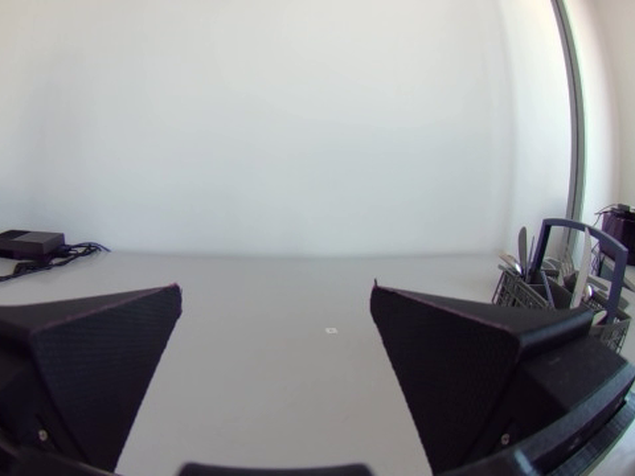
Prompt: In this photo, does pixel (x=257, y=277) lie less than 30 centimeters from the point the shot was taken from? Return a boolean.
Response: False

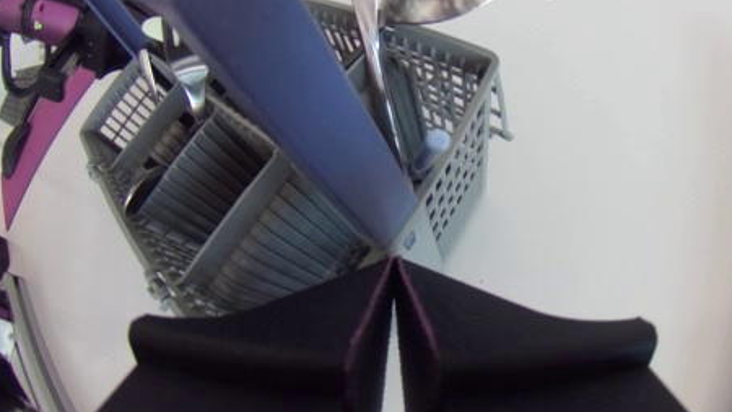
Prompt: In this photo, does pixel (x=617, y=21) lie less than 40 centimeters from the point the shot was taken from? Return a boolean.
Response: True

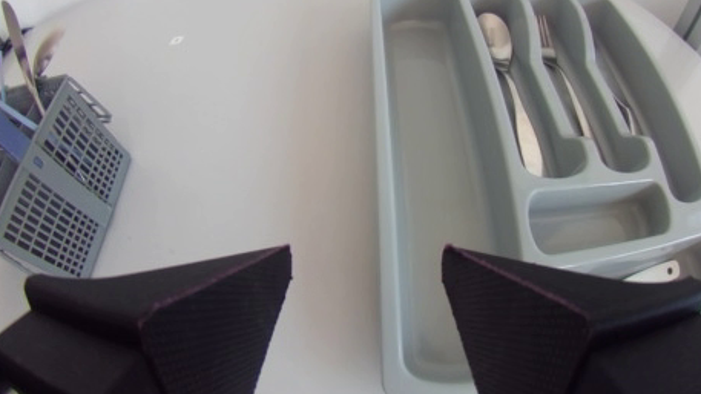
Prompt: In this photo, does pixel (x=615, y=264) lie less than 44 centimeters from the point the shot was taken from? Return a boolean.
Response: True

